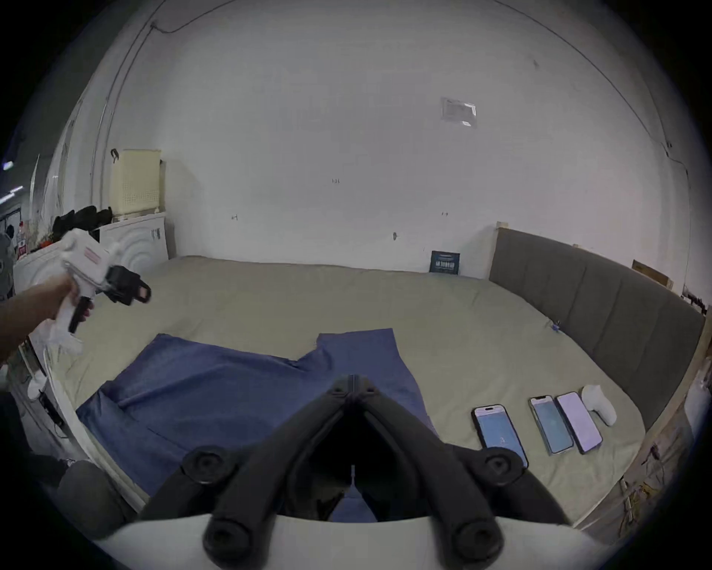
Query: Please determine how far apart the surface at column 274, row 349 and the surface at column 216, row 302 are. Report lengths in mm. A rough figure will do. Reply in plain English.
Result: Looks like 339 millimetres.
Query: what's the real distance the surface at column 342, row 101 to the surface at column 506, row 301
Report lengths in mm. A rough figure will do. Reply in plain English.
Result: Close to 1263 millimetres.
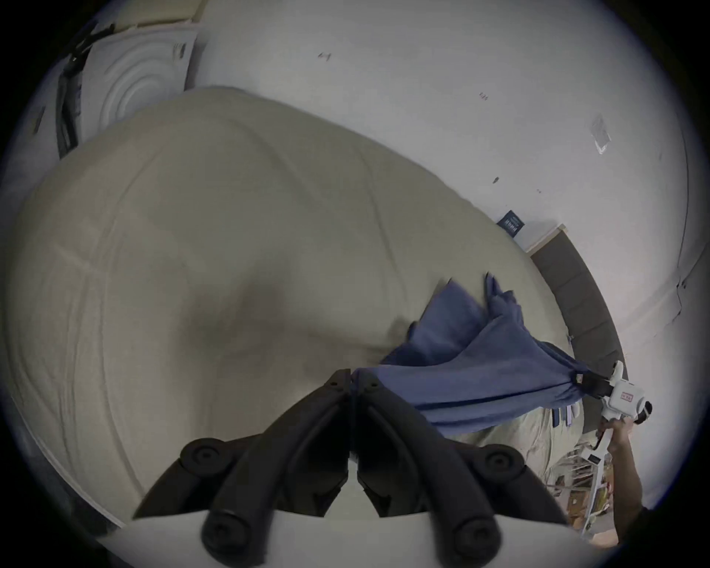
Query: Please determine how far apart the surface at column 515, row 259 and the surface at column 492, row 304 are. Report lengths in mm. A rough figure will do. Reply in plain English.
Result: Looks like 580 millimetres.
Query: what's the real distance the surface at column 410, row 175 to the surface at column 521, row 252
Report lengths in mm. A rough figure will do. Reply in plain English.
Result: Close to 812 millimetres.
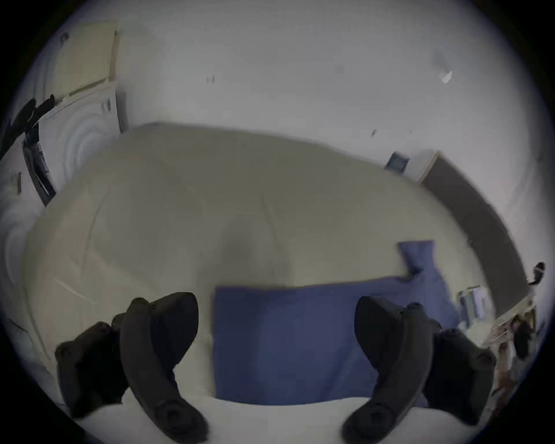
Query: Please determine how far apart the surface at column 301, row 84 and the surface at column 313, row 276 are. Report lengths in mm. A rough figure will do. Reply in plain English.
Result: Looks like 852 millimetres.
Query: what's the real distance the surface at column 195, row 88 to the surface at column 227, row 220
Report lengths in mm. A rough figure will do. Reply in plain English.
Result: Close to 819 millimetres.
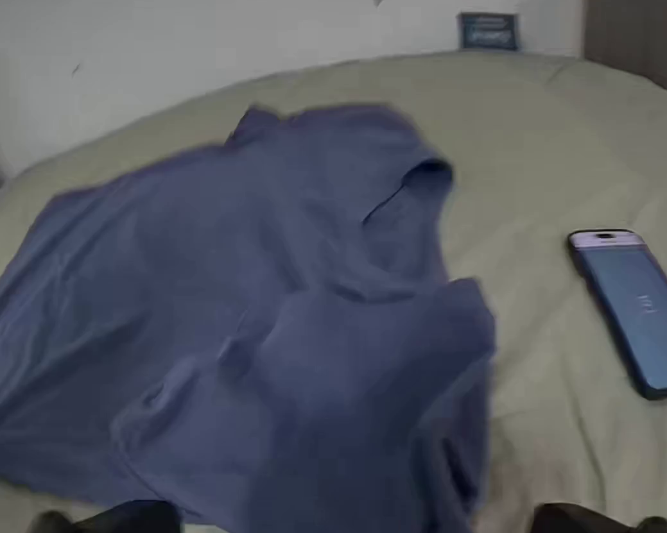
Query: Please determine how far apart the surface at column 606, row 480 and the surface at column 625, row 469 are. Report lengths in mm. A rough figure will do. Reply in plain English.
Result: Looks like 13 millimetres.
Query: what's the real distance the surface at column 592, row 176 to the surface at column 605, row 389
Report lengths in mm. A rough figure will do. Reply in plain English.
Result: Close to 222 millimetres.
